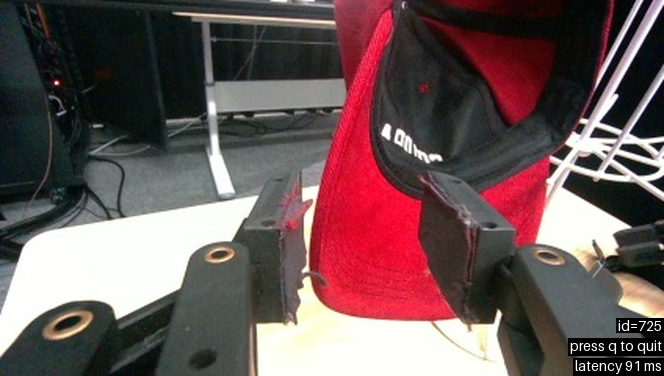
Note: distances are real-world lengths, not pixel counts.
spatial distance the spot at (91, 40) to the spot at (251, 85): 69 cm.
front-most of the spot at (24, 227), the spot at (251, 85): The spot at (24, 227).
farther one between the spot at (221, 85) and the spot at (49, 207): The spot at (221, 85).
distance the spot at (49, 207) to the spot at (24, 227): 13 cm.
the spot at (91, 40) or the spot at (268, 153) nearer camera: The spot at (91, 40).
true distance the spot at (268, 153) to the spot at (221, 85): 43 cm.
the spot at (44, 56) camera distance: 142 cm.
